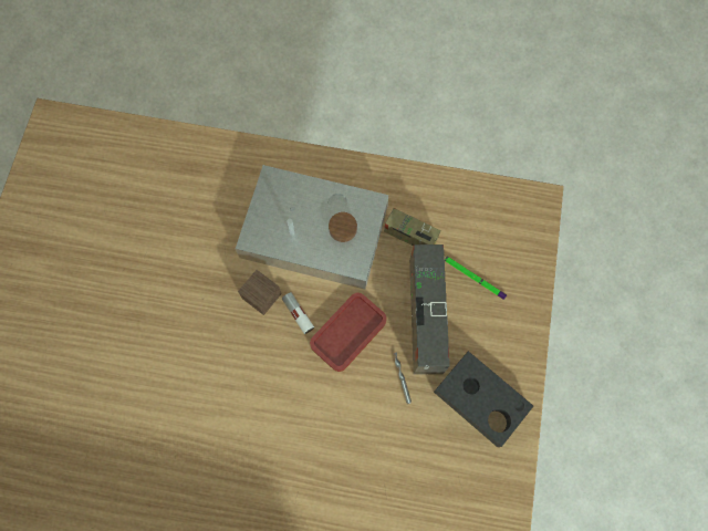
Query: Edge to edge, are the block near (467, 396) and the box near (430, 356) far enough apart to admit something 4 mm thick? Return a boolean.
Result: true
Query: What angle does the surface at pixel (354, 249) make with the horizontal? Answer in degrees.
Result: 0
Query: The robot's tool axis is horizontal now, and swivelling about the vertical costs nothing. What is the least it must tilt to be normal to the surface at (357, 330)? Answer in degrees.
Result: 90
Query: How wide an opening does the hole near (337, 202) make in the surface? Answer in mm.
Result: 30
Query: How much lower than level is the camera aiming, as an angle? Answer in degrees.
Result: 72
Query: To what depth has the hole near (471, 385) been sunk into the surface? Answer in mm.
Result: 15
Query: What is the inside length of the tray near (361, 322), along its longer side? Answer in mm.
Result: 101
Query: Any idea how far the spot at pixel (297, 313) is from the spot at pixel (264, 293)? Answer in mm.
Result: 58
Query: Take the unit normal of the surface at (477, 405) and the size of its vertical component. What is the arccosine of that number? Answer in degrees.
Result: 0
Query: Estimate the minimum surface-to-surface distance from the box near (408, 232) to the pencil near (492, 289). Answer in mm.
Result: 9
